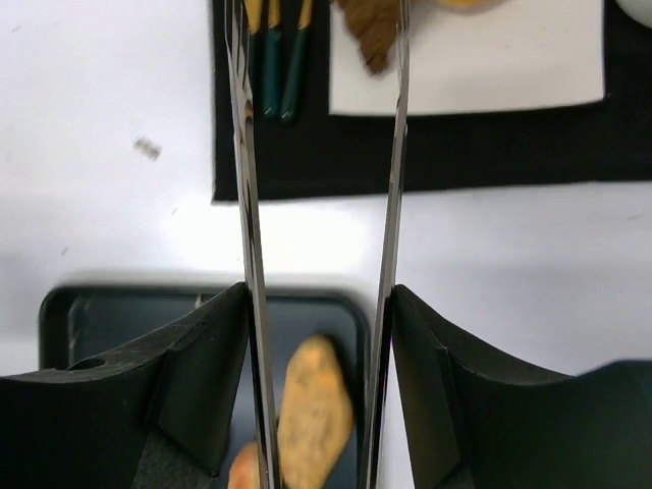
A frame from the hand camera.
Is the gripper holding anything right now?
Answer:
No, nothing
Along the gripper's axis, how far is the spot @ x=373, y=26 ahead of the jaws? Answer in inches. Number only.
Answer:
9.4
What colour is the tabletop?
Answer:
White
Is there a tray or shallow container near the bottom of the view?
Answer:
Yes, there is a dark tray near the bottom with items in it.
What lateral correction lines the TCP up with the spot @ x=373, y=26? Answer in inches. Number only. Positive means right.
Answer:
1.3
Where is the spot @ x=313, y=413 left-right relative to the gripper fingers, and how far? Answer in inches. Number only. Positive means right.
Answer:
-0.5
